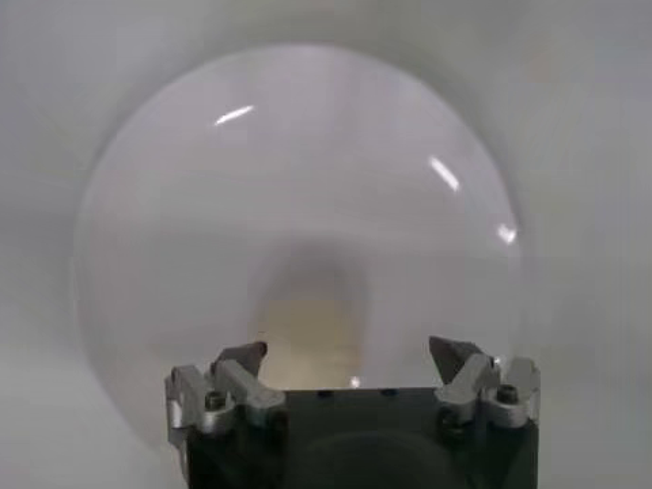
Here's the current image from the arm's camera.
Tell me how far into the scene the plate near [170, 200] sits, measured from the camera.
A: 8.0 inches B: 12.6 inches C: 5.0 inches
B
distance from camera to the spot at pixel [68, 200]?
A: 27.4 inches B: 12.8 inches
B
I'd like the distance from the camera to the spot at pixel [6, 68].
A: 8.7 inches B: 13.0 inches
B
Estimate how far from the lens the spot at pixel [40, 38] is.
A: 13.2 inches B: 25.0 inches
A
So how far away from us is the spot at pixel [3, 378] in this picture?
A: 12.2 inches B: 19.2 inches C: 7.7 inches D: 4.9 inches
A
Quick one: depth of the spot at pixel [31, 273]?
A: 20.5 inches B: 12.5 inches
B
Is the spot at pixel [582, 258] in excess of 10 inches from the lens?
A: No B: Yes
B
What depth does the camera see the spot at pixel [45, 386] at?
A: 49.4 inches B: 12.3 inches C: 24.6 inches
B
